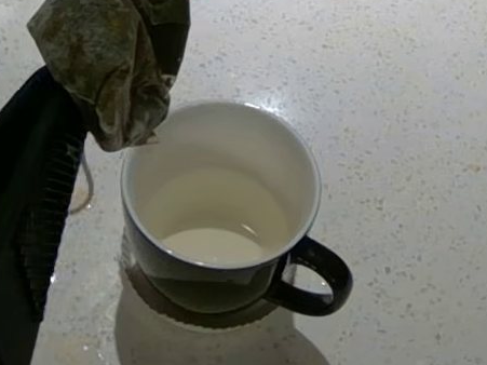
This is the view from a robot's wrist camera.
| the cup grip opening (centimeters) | 9.1 |
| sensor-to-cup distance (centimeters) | 36.9 |
